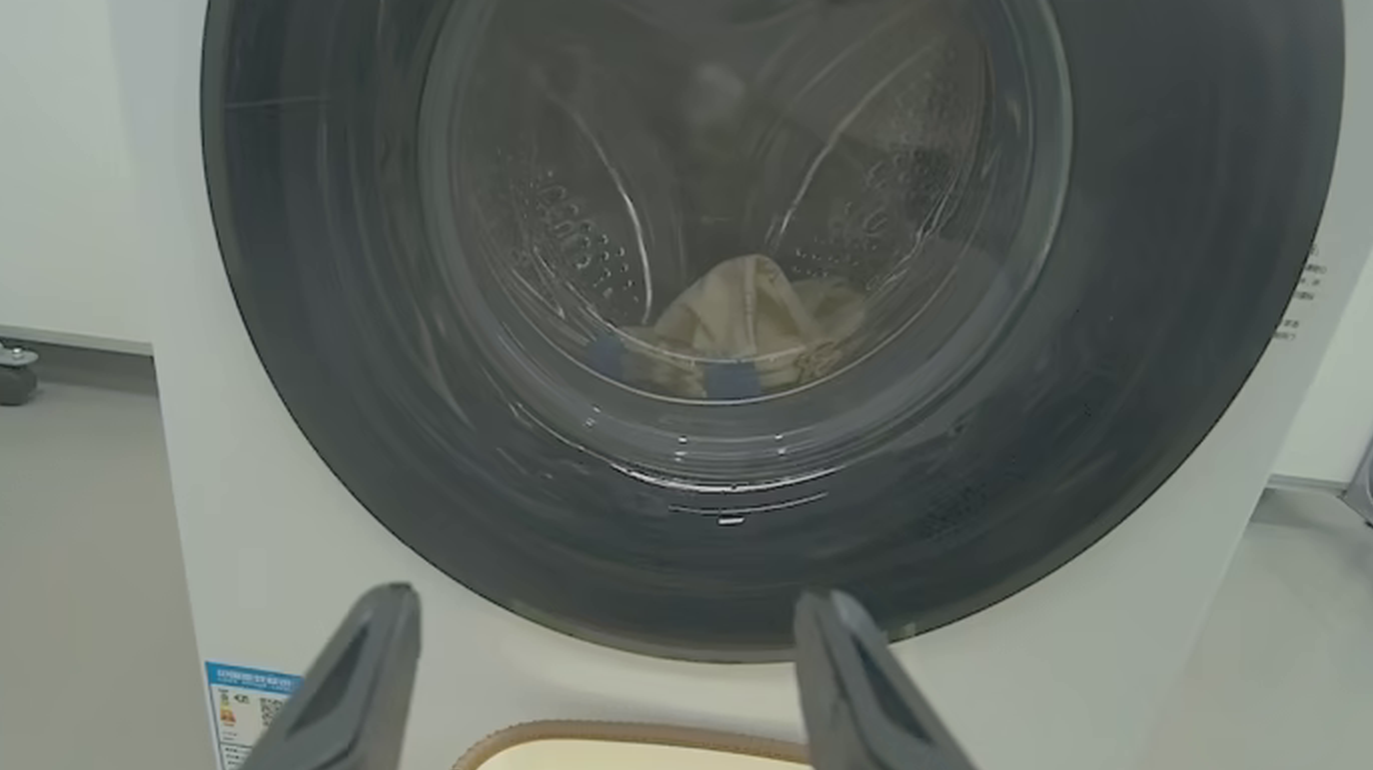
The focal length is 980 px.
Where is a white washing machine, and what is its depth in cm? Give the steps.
Pixel: (733, 115)
Opposite edges: (153, 318), (1327, 318)
Size in the image = 1327 - 153 = 1174 px
Real size ≈ 57.6 cm
Depth = focal length * real size / size in the image = 980 * 57.6 / 1174 = 48.1 cm
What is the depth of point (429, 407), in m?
0.496
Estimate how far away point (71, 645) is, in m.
0.814
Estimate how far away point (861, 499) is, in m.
0.496
